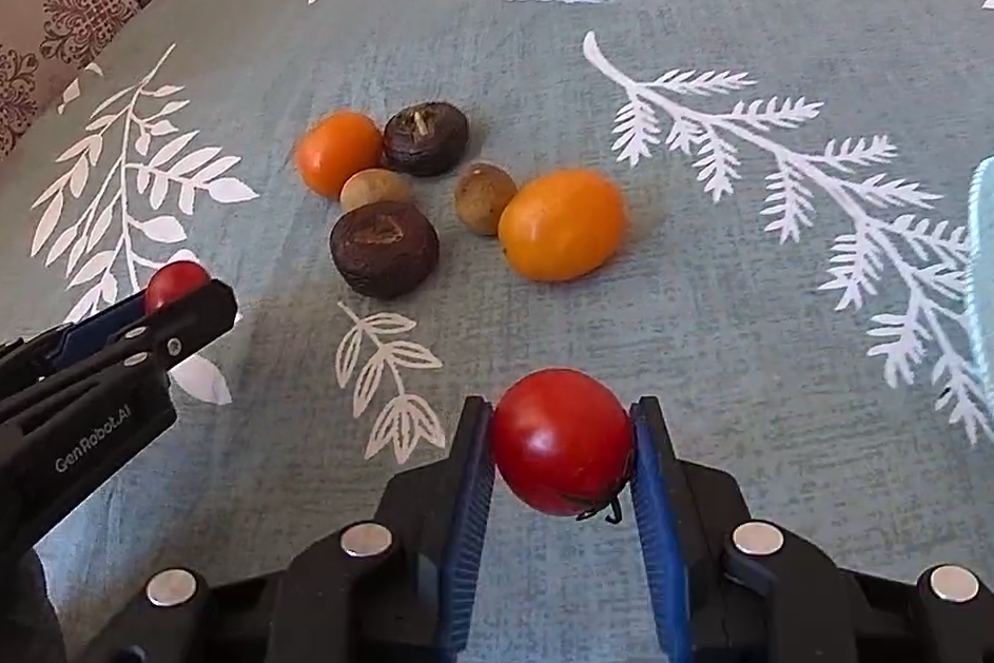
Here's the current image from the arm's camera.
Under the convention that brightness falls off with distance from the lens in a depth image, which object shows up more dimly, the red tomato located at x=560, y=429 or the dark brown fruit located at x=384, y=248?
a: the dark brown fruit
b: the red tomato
a
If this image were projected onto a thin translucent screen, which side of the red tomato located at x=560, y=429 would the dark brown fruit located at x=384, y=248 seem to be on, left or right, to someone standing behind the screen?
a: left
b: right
b
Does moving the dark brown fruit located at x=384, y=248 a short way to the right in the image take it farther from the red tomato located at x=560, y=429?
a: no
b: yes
a
